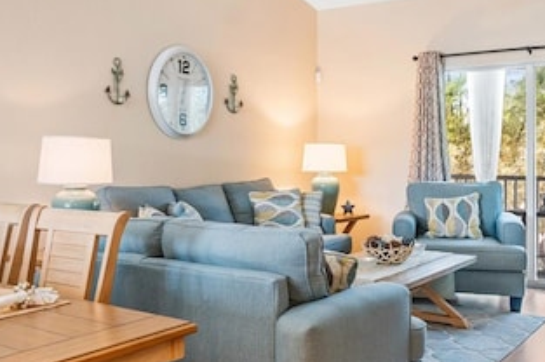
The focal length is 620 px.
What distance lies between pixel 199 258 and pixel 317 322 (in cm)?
57

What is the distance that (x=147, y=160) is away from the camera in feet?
15.7

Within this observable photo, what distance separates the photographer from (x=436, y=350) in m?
3.80

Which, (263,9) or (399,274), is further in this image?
(263,9)

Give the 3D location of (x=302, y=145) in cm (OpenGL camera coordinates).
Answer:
(31, 38, -653)

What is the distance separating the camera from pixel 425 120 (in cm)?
588

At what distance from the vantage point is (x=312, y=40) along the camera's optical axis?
6.66 m

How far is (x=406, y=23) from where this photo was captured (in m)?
6.12

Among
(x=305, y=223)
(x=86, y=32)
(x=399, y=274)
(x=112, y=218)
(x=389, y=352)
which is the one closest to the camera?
(x=112, y=218)

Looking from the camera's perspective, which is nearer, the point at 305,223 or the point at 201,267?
the point at 201,267

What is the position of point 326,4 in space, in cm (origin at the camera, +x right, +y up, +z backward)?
(57, 188, -652)

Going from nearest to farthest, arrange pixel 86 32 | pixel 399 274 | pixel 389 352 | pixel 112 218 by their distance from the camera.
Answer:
pixel 112 218
pixel 389 352
pixel 399 274
pixel 86 32

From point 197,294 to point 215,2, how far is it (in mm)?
3608

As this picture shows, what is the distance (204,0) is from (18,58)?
6.16 ft

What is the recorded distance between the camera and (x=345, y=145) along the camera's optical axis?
655cm

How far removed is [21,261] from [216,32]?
3463 mm

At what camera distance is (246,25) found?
5703mm

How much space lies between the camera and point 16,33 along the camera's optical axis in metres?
3.83

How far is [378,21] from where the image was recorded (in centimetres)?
628

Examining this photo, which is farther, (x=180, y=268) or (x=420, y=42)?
(x=420, y=42)

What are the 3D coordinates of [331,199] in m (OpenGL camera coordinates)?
(0.57, -0.17, -6.01)

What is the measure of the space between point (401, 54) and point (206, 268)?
4427 millimetres

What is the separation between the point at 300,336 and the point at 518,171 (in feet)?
14.3
